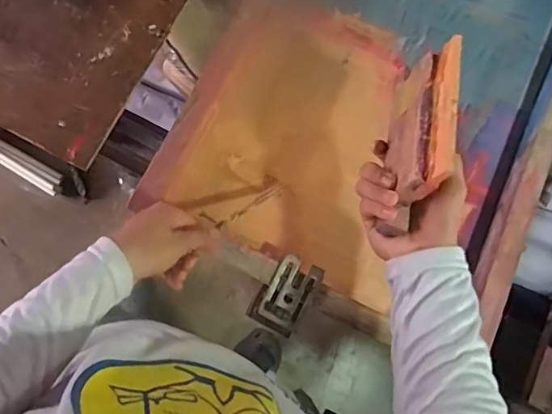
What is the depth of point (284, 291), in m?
0.561
